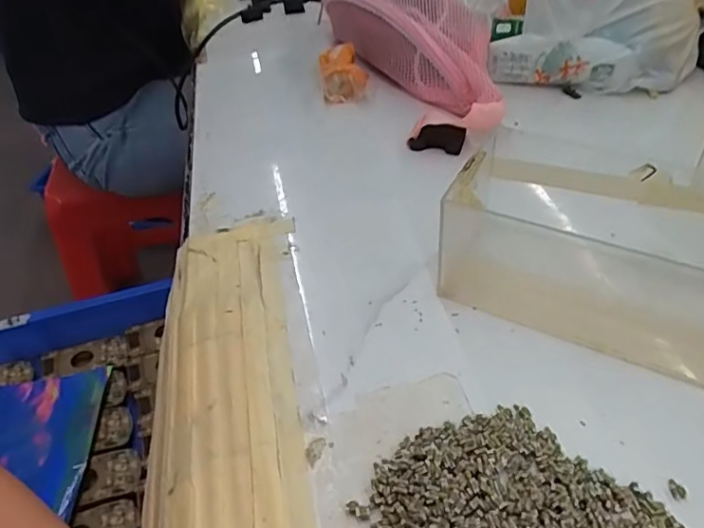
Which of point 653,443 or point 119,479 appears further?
point 119,479

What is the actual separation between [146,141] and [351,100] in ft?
1.514

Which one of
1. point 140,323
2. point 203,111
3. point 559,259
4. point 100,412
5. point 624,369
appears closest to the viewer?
point 624,369

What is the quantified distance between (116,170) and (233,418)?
698mm

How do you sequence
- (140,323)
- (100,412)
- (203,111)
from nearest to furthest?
1. (203,111)
2. (100,412)
3. (140,323)

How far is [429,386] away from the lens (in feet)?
0.945

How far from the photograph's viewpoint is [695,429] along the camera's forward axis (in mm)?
263

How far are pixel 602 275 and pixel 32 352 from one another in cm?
63.8

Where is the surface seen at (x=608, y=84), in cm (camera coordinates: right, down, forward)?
(23.7, -16.6, 50.8)

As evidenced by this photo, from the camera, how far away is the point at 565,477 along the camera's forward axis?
0.243 m

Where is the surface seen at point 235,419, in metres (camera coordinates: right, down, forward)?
(-0.057, 0.076, 0.270)

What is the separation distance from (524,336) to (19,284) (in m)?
1.549

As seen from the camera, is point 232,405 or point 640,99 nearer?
point 232,405

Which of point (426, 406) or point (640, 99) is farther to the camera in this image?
point (640, 99)

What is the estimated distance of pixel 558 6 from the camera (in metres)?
0.484

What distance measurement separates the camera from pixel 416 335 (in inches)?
12.33

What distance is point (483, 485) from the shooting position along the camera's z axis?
0.239m

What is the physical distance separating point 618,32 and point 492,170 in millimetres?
245

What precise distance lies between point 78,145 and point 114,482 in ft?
1.749

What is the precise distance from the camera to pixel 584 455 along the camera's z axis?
255mm

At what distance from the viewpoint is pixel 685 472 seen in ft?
0.813

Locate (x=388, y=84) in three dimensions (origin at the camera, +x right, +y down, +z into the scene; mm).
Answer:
(36, -179, 546)

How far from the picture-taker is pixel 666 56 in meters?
0.497
